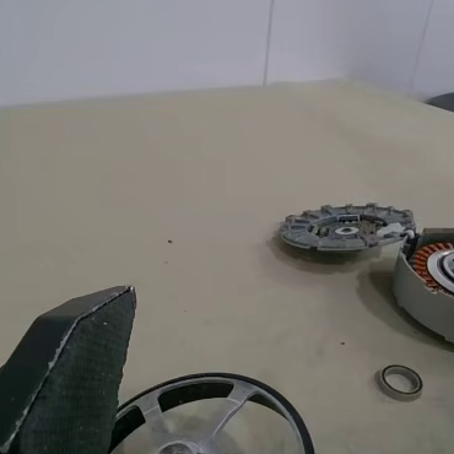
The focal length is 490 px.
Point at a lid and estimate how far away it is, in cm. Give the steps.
Position in the image: (345, 228)
Opposite edges: (281, 227), (415, 227)
Size in the image = 415 − 281 = 134 px
Real size ≈ 8.7 cm
Depth = focal length × real size ÷ size in the image = 490 × 8.7 ÷ 134 = 31.8 cm
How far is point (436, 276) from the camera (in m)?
0.255
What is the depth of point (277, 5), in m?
0.755
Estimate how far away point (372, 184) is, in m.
0.429
